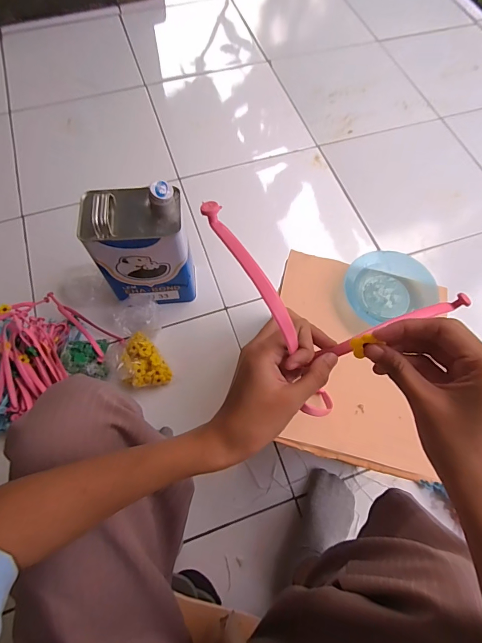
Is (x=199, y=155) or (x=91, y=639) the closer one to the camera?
(x=91, y=639)

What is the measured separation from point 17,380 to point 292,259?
0.522 meters

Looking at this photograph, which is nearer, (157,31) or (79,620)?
(79,620)

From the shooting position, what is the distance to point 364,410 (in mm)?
451

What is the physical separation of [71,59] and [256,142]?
2.191 ft

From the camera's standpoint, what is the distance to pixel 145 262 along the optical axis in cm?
62.5

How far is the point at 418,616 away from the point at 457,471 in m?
0.145

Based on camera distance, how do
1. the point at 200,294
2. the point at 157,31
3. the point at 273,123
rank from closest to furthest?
the point at 200,294 < the point at 273,123 < the point at 157,31

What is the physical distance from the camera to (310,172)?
931 mm

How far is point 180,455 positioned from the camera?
9.98 inches

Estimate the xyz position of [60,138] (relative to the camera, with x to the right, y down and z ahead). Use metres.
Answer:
(-0.487, -0.492, 0.949)

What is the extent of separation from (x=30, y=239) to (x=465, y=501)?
93.2cm

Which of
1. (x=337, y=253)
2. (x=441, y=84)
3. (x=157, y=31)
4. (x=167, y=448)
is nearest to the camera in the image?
(x=167, y=448)

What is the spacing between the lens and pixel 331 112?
3.295 feet

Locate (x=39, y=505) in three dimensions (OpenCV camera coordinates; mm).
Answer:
(-139, 127, 242)

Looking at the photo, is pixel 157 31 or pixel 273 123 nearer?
pixel 273 123

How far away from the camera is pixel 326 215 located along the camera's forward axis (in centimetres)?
88.4

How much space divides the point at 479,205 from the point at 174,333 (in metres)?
0.806

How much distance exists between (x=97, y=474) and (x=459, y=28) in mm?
1656

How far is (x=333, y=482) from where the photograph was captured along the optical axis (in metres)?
0.622

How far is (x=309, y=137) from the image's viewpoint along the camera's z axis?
0.973m

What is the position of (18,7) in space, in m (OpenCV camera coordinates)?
(-0.687, -0.972, 1.090)

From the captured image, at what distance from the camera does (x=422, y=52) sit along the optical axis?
3.663 feet
